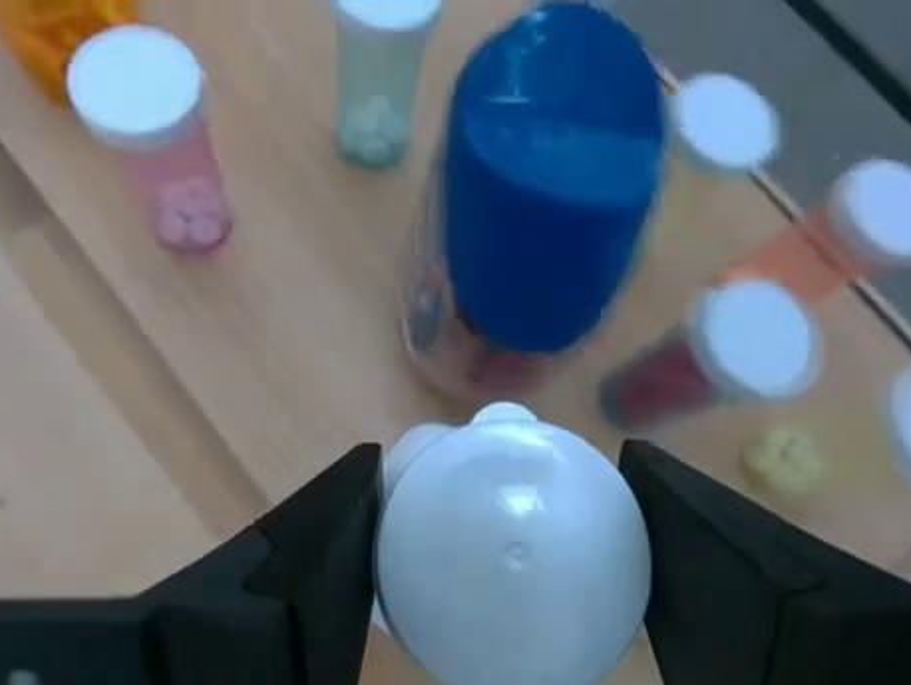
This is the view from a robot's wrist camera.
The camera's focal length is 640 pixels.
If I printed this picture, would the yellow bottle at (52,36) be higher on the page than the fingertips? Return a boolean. true
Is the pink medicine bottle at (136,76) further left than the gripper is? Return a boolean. true
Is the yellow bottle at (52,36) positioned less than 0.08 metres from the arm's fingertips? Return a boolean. false
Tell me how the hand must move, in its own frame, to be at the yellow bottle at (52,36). 0.115 metres left, 0.078 metres up, 0.098 metres forward
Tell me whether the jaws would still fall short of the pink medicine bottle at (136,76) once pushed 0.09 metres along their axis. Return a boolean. false
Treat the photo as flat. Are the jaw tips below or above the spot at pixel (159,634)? above
